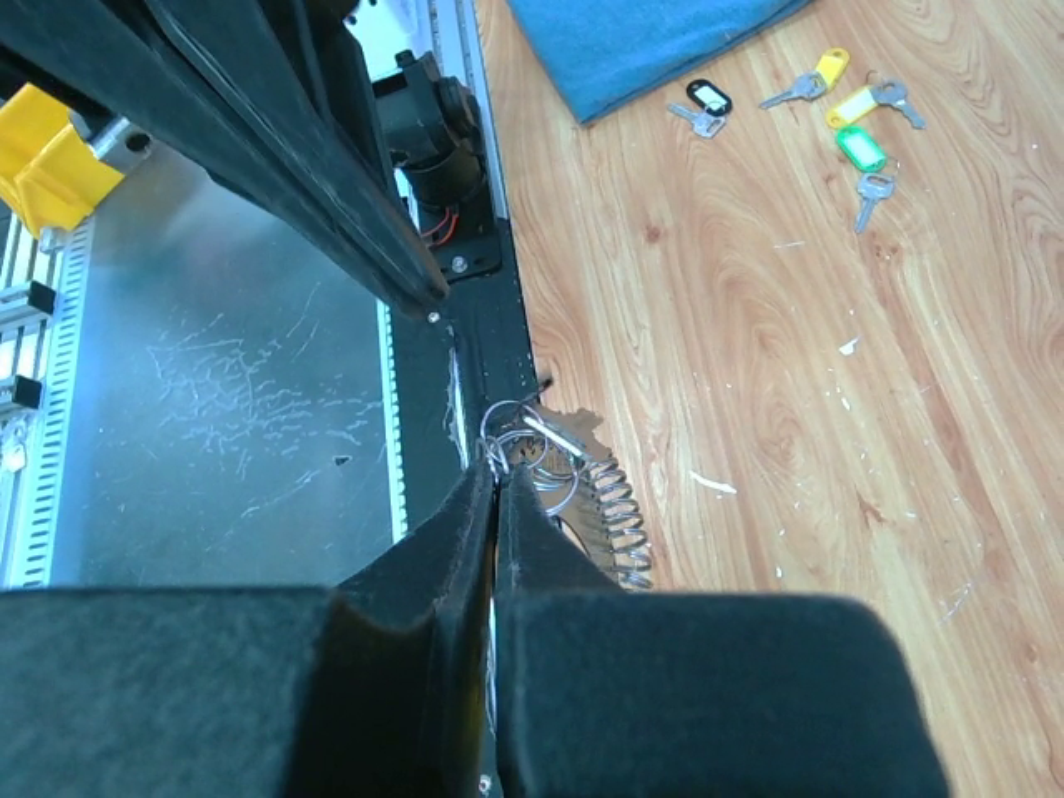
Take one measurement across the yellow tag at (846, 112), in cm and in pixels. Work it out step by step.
Physical span ≈ 3.9 cm
Edge pixels: (830, 124), (871, 95)
Span in the image = √((871 - 830)² + (124 - 95)²) = 50 px
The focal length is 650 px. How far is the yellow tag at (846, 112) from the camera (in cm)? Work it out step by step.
Depth = focal length · physical span / span in the image = 650 · 3.9 / 50 = 50.7 cm
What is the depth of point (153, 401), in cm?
60.9
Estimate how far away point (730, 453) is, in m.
0.455
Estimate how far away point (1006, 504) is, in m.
0.400
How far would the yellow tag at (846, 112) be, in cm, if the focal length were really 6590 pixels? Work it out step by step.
Depth = focal length · physical span / span in the image = 6590 · 3.9 / 50 = 514.0 cm
